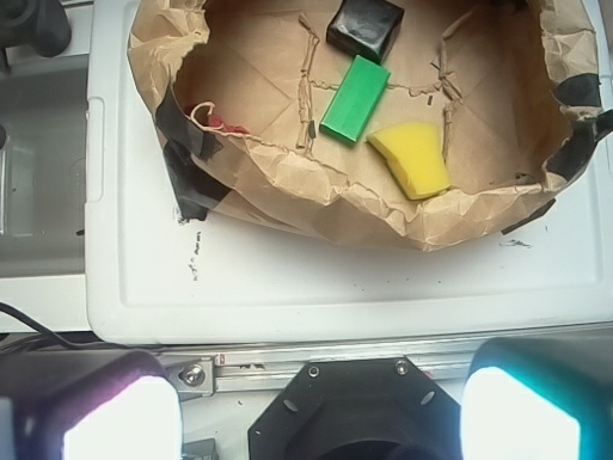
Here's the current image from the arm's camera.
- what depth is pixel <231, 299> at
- 288 mm
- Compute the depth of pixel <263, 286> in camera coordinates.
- 289 mm
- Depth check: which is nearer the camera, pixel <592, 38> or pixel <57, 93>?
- pixel <592, 38>
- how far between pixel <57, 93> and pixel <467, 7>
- 338 mm
